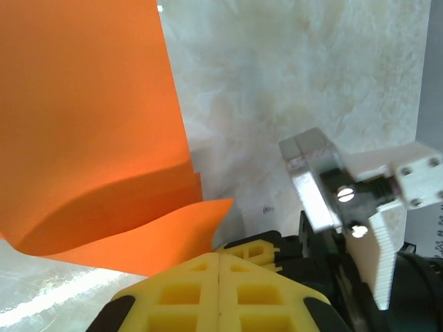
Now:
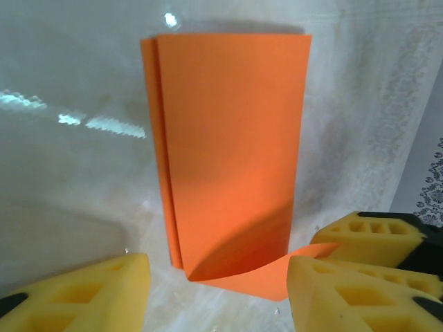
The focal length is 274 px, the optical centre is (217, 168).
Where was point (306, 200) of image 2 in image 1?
[224, 190]
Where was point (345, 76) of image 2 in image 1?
[217, 39]
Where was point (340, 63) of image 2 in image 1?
[196, 29]
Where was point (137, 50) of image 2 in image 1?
out of view
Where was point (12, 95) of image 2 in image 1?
out of view
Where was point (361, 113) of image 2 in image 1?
[282, 65]
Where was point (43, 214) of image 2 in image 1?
out of view
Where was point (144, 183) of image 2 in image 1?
out of view
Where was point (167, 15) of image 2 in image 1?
out of view
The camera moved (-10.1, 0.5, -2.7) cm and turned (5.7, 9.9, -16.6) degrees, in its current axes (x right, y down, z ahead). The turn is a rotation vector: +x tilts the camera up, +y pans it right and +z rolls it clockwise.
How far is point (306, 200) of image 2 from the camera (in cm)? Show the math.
Same point in image 1: (224, 190)
Lens distortion: small
Without the rotation = (224, 190) rotated by (-5.7, -9.9, 16.6) degrees = (166, 212)
Shift in x = 166 - 306 = -140 px
Pixels from centre = 166 - 217 = -51 px
Depth = (focal length · move right - pixels from centre · move ahead) / shift = (274 · (-10.1) - (-51) · (-2.7)) / (-140) = (-2767.4 - 137.7) / (-140) = -2905.1 / (-140) = 20.8 cm
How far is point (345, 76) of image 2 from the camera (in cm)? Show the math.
Same point in image 1: (217, 39)
Lens distortion: small
Without the rotation = (217, 39) rotated by (-5.7, -9.9, 16.6) degrees = (203, 69)
Shift in x = 203 - 345 = -142 px
Pixels from centre = 203 - 217 = -14 px
Depth = (focal length · move right - pixels from centre · move ahead) / shift = (274 · (-10.1) - (-14) · (-2.7)) / (-142) = (-2767.4 - 37.8) / (-142) = -2805.2 / (-142) = 19.8 cm
